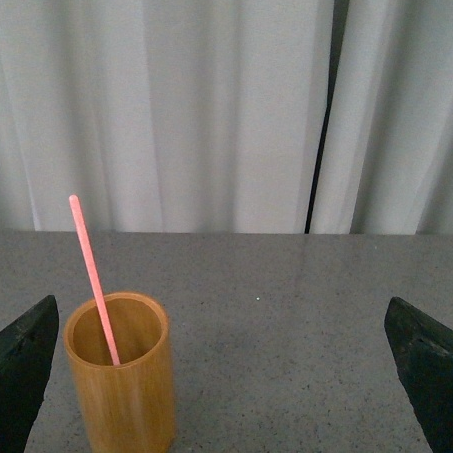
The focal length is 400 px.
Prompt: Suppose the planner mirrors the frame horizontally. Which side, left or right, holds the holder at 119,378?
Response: Right.

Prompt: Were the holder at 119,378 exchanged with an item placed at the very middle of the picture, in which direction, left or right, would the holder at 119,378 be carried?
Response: Right.

